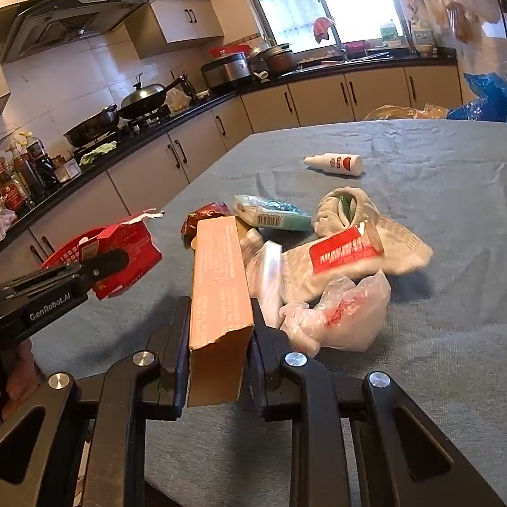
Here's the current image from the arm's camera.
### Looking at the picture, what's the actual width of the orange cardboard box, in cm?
Around 2.3 centimetres, I'd say.

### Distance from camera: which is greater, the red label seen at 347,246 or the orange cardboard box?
The red label is the farther one.

